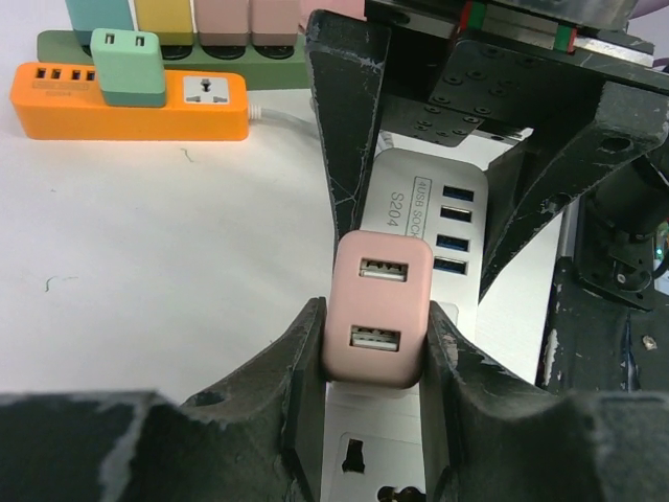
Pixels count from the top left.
**Checking: how far is point (354, 73) from my camera right now? No need to be exact.**
0.12 m.

**Estimate the true distance between point (282, 249) and point (609, 74). No need to be exact.**
0.25 m.

**Estimate the camera's range to point (282, 249). No need to be exact.**
0.33 m.

**Depth to point (532, 276), please. No need to be exact.**
0.35 m.

**Need to know the nearer one: point (385, 86) or point (243, 288).**
Point (385, 86).

**Please estimate how far point (385, 86) lies from point (354, 73). No need to be exact.**
0.04 m.

**Quick one: depth of point (370, 333)? No need to be exact.**
0.11 m.

